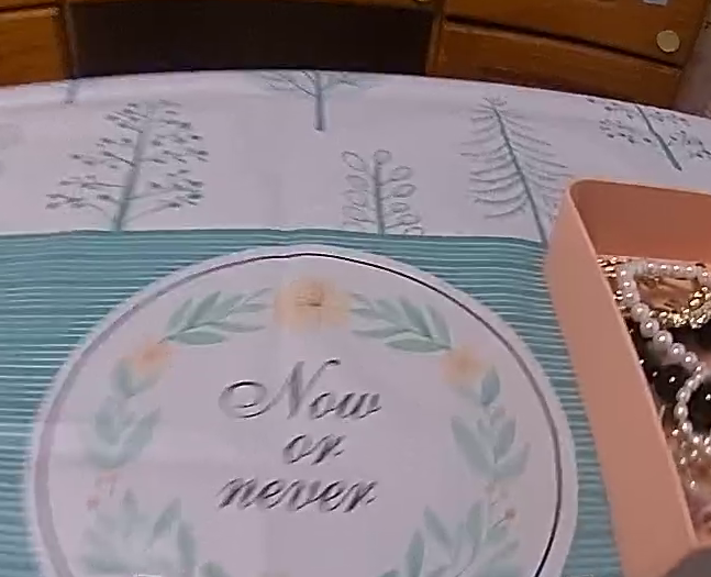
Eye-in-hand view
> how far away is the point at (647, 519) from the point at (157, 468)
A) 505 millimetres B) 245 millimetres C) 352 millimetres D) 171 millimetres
D
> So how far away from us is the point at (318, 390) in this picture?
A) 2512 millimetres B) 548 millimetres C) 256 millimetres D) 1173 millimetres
C
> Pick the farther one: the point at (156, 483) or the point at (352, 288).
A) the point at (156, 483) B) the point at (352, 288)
B
